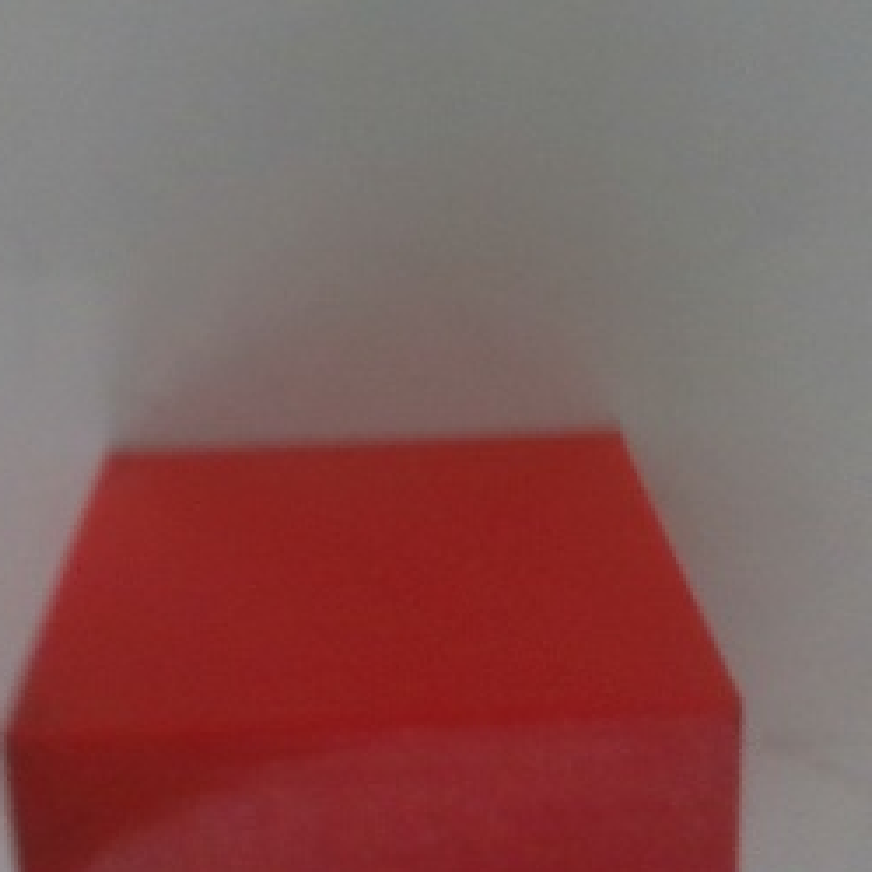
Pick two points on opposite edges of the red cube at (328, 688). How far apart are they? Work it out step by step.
Physical size ≈ 5.1 cm
Endpoints: (22, 688), (733, 688)
Size in the image = 733 − 22 = 711 px
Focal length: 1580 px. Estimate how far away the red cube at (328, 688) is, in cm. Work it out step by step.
Distance = focal length × physical size ÷ size in the image = 1580 × 5.1 ÷ 711 = 11.3 cm
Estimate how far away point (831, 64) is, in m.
0.148
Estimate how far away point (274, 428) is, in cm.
15.5
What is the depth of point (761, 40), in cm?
14.7
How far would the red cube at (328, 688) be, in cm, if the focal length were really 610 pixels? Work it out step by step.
Distance = focal length × physical size ÷ size in the image = 610 × 5.1 ÷ 711 = 4.4 cm
